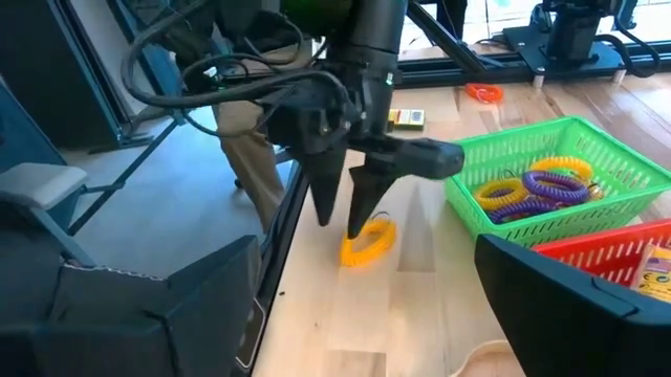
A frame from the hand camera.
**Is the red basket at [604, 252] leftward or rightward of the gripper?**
right

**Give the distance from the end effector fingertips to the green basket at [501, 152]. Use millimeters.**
roughly 277 mm

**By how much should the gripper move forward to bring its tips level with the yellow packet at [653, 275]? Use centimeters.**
roughly 8 cm

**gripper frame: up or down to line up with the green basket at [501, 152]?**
down

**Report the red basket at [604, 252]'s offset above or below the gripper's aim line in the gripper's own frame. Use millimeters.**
66 mm down

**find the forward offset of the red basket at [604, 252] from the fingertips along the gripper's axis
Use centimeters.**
roughly 10 cm

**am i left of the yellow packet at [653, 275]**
yes

